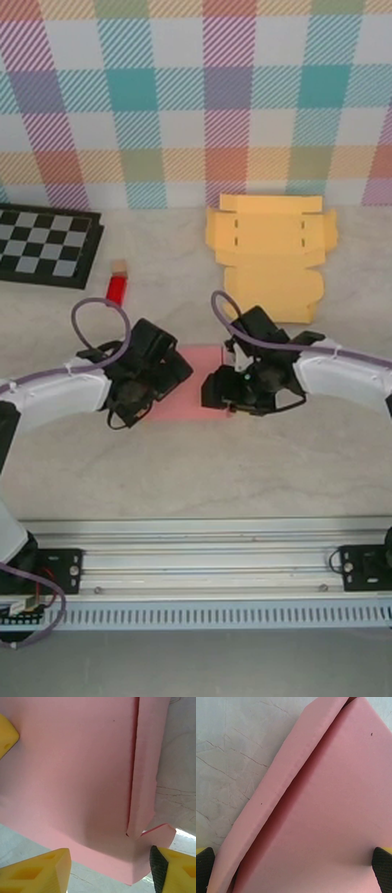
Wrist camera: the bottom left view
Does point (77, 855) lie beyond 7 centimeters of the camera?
Yes.
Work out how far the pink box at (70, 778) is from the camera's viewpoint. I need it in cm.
9.3 centimeters.
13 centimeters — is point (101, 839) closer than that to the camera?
Yes.
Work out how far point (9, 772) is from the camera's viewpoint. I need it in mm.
126 millimeters.
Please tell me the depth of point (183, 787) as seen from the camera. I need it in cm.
9.5 centimeters.
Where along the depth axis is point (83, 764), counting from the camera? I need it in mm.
85 millimeters.
